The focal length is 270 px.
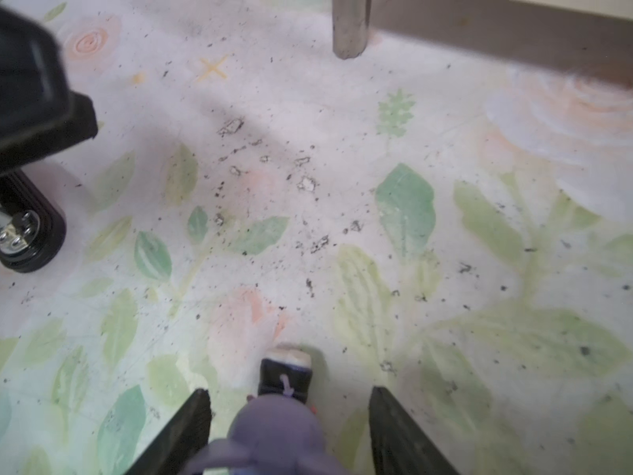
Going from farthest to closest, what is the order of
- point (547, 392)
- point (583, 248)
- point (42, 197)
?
point (42, 197) → point (583, 248) → point (547, 392)

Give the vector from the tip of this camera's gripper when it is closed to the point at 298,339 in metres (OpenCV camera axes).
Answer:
(0.002, -0.008, 0.037)

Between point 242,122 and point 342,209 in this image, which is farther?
point 242,122

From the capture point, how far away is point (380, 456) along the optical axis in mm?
81

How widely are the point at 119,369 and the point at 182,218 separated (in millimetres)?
85

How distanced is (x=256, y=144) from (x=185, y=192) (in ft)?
0.177

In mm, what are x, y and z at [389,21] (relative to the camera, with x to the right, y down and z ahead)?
(50, -142, 202)

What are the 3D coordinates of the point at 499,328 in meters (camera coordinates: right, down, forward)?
(0.081, 0.038, 0.125)

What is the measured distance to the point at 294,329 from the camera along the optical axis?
0.426ft

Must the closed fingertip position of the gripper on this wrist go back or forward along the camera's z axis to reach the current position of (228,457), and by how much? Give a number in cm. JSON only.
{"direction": "back", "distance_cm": 1.8}

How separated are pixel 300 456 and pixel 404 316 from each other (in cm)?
7.4

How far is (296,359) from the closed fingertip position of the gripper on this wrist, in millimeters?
24

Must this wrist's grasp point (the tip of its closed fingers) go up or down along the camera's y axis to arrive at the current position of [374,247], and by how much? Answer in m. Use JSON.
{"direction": "up", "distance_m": 0.050}

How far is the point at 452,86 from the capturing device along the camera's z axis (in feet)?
0.580

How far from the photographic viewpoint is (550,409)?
0.373ft

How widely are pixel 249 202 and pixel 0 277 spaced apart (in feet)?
0.562

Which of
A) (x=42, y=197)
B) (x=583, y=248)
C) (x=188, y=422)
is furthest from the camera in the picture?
(x=42, y=197)

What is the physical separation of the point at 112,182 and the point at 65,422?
5.34 inches

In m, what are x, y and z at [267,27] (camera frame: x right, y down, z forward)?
(-0.040, -0.154, 0.213)

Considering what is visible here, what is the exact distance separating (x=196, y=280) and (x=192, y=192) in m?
0.055

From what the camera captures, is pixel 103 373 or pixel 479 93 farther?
pixel 479 93

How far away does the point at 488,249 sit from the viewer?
139 millimetres

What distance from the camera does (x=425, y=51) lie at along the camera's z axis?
0.620ft

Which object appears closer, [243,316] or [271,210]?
[243,316]

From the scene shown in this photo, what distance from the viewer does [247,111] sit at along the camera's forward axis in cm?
18.4

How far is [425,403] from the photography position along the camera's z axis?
116 mm

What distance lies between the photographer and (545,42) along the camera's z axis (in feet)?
0.600
